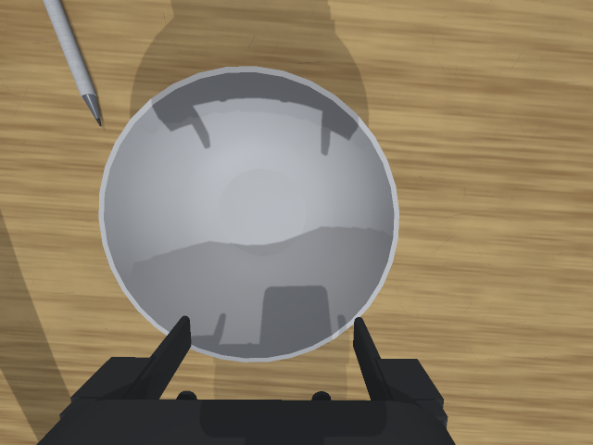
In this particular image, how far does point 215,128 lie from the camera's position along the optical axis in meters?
0.191

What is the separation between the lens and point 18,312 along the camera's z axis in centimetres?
24.3

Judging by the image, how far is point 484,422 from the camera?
0.860 feet

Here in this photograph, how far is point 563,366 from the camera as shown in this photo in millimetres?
252

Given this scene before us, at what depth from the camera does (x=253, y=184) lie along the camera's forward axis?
0.718ft

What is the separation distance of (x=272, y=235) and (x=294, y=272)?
0.034m

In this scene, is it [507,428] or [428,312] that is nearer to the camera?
[428,312]

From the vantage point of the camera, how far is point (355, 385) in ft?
0.837

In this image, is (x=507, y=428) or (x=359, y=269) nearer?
(x=359, y=269)

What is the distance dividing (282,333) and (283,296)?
0.030 meters

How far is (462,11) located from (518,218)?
6.52 inches

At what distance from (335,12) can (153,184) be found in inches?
7.14

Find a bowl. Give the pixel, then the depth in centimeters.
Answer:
(249,213), 22.3 centimeters

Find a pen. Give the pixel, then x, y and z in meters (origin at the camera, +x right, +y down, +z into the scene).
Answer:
(72, 55), at (-0.161, -0.121, 0.198)

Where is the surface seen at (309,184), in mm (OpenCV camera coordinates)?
(10, -30, 217)

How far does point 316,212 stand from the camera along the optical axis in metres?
0.221

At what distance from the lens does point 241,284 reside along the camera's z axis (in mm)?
222

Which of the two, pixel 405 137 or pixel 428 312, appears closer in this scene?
pixel 405 137

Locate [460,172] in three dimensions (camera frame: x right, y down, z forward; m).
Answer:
(0.133, -0.040, 0.221)
